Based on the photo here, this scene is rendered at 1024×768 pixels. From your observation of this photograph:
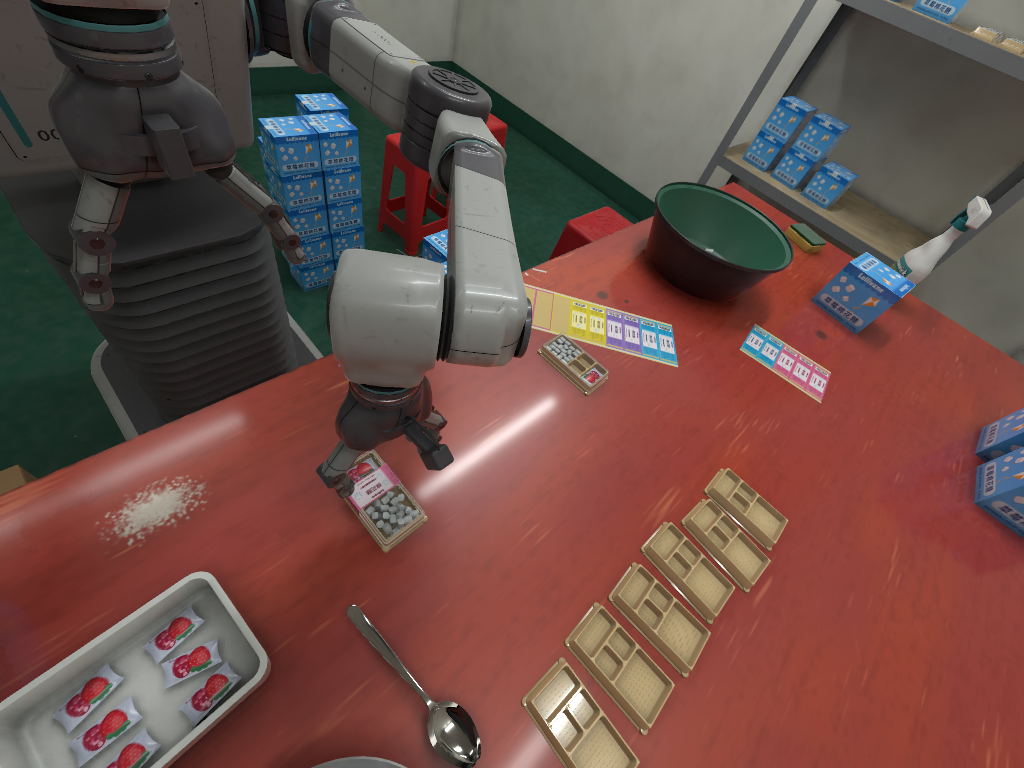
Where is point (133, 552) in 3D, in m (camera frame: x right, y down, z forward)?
(-0.388, 0.173, 0.445)

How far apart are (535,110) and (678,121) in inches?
40.43

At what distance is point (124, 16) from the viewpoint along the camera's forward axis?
0.228m

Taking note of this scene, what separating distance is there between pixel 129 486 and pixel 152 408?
2.315 ft

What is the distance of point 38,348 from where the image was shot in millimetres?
1319

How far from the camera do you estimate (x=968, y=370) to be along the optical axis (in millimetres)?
1059

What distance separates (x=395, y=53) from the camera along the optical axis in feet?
1.780

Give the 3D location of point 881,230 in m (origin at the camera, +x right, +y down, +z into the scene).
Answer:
(1.466, -0.609, 1.721)

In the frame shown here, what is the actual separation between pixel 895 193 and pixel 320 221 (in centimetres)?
232.1

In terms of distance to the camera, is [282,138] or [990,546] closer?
[990,546]

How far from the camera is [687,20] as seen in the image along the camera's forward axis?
6.810ft

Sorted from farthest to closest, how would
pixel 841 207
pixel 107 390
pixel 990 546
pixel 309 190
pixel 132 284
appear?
pixel 841 207
pixel 309 190
pixel 107 390
pixel 990 546
pixel 132 284

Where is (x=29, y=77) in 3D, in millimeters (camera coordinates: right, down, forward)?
(-541, -344, 487)

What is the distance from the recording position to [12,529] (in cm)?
43.3

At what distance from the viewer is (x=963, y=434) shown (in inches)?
35.38

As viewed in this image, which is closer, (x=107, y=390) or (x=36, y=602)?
(x=36, y=602)

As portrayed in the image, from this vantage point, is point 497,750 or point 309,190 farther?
point 309,190

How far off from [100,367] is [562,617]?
124.5 cm

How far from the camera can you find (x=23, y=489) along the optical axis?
1.494ft

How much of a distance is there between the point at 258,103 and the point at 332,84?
51.2cm

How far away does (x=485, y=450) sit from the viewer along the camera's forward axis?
0.612 m

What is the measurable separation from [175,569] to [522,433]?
1.405 ft

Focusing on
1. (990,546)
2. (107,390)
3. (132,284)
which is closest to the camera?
(132,284)
